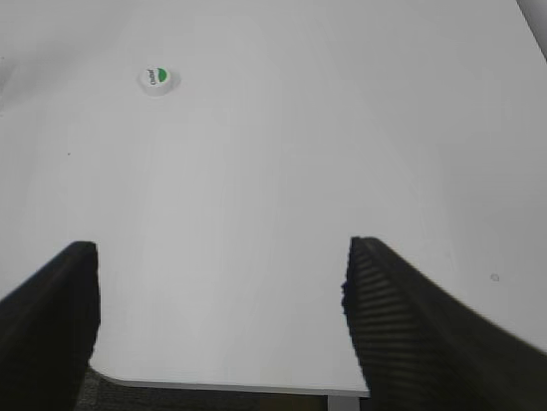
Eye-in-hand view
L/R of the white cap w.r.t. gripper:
left
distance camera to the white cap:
468 mm
